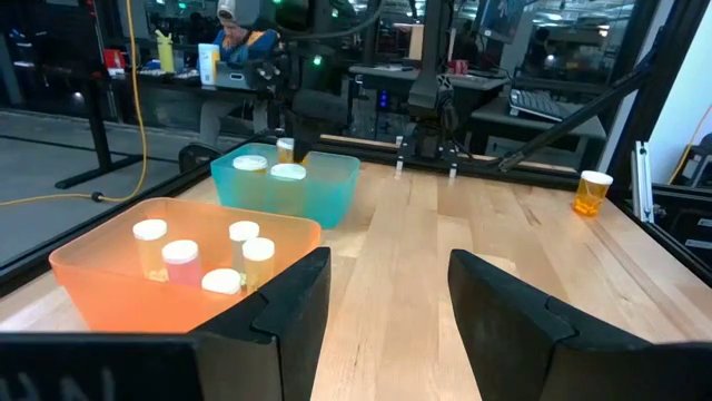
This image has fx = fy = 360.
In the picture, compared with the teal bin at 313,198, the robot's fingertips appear lower.
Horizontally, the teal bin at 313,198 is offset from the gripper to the left.
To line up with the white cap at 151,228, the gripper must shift left.
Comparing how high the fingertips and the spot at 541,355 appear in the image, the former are higher.
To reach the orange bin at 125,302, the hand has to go left.
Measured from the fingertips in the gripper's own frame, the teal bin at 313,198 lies 70 millimeters left, 96 millimeters down and 340 millimeters forward.
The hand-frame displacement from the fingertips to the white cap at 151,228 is 197 millimeters left, 75 millimeters down and 197 millimeters forward.
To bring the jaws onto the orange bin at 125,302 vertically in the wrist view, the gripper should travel 103 millimeters down.
